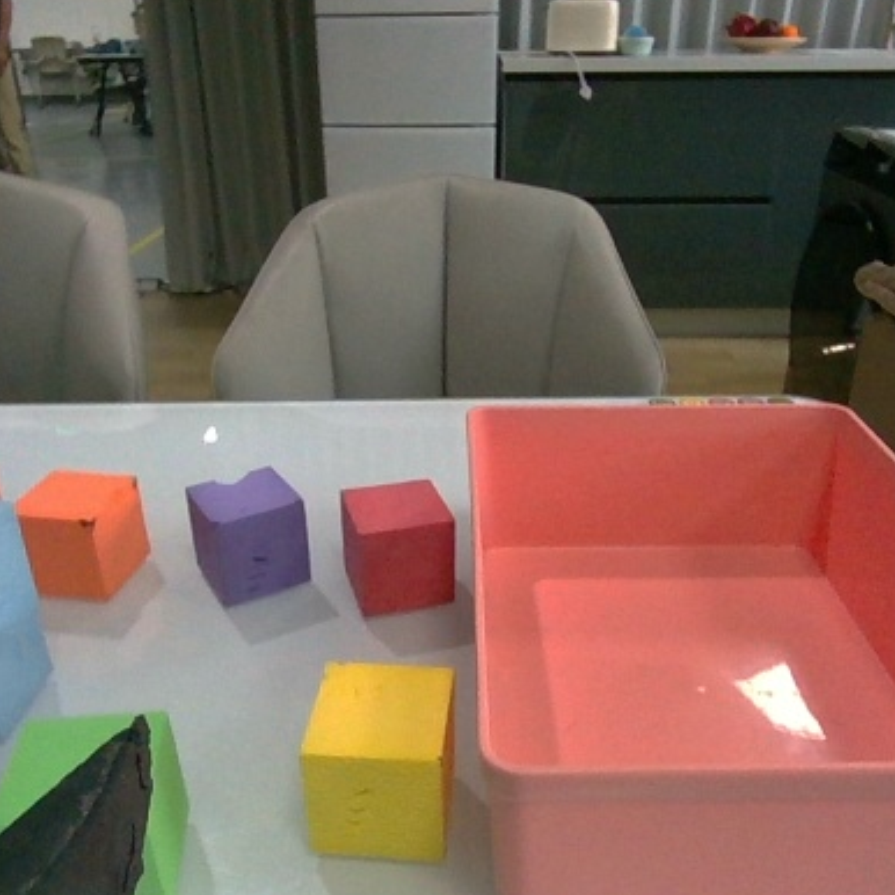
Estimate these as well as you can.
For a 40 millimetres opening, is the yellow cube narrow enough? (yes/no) no
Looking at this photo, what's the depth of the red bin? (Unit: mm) 346 millimetres
